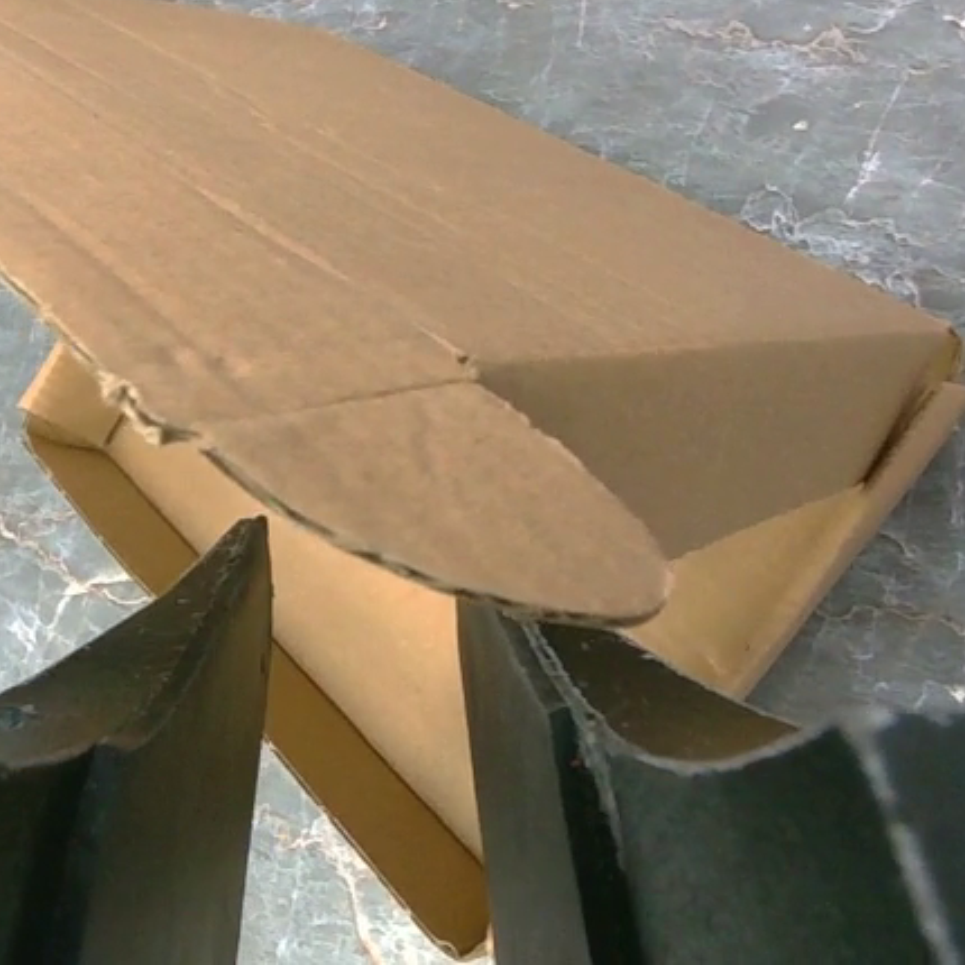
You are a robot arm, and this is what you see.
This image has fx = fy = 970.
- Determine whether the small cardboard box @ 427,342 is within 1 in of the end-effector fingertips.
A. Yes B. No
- B
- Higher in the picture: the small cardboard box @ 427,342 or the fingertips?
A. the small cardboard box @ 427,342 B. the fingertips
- A
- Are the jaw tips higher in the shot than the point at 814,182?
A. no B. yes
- A
